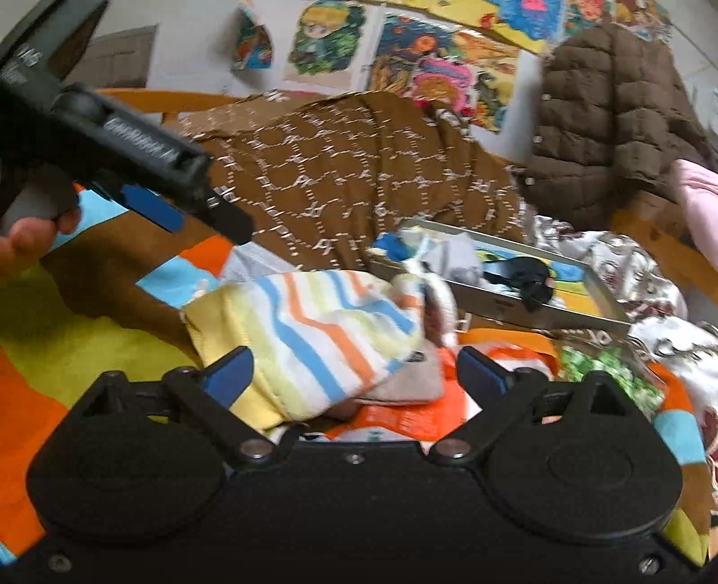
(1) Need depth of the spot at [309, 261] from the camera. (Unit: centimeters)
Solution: Close to 42 centimeters.
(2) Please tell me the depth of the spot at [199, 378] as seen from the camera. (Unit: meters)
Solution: Approximately 0.09 meters.
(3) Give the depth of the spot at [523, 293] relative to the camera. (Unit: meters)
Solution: It's roughly 0.35 meters from the lens.
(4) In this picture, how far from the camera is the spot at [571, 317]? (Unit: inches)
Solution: I'd say 14 inches.
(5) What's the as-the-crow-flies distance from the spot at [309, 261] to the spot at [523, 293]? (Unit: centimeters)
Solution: Around 27 centimeters, point to point.
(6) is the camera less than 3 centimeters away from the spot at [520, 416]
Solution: Nope
